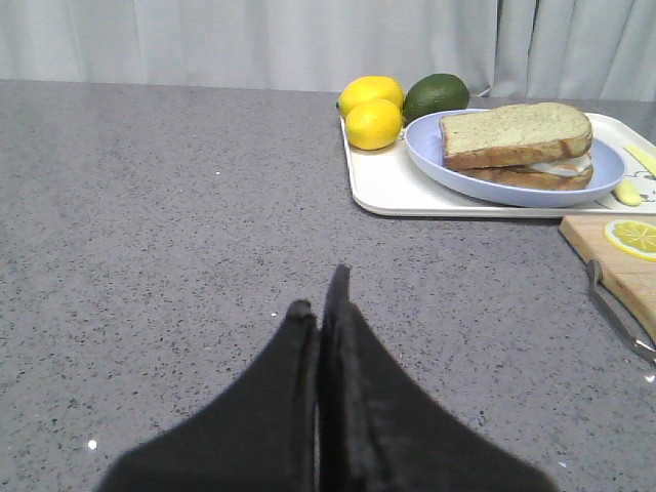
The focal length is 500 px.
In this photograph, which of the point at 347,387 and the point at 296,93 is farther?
the point at 296,93

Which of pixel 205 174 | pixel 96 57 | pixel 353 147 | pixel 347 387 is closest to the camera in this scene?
pixel 347 387

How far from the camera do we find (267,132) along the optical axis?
0.630 m

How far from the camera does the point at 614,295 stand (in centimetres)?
38.5

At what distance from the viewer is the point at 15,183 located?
496 millimetres

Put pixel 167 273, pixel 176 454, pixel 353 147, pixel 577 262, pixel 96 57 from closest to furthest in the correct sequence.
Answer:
pixel 176 454 → pixel 167 273 → pixel 577 262 → pixel 353 147 → pixel 96 57

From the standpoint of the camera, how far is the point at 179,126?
63.3 centimetres

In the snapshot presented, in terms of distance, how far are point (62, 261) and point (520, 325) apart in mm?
350

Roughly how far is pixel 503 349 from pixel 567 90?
23.82 inches

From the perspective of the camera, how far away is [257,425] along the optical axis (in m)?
0.068

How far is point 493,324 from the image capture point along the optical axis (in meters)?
0.358

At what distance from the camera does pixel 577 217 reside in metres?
0.456

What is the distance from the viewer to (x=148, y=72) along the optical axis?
0.747 m

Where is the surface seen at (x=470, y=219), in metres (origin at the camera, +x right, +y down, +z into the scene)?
(0.135, -0.003, 0.477)

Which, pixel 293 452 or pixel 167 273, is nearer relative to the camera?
pixel 293 452

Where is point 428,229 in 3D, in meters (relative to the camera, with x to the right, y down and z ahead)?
(0.091, 0.005, 0.458)

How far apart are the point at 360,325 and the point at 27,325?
0.317m

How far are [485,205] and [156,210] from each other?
31.3cm

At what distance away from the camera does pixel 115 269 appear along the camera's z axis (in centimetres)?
39.2

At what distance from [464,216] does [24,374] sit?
36.9 cm

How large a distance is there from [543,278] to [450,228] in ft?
0.301

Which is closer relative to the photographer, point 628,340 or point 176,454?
point 176,454

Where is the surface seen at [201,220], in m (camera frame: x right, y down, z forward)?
(-0.115, -0.002, 0.456)
